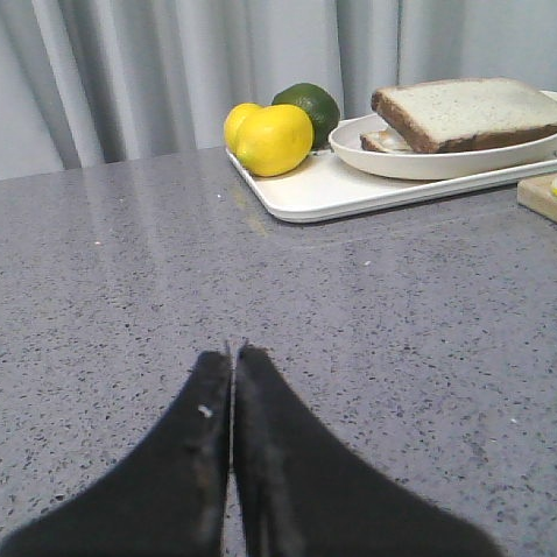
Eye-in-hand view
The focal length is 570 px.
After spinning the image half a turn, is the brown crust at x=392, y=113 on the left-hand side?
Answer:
Yes.
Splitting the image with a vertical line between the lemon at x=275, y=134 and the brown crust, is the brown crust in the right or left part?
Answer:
Right.
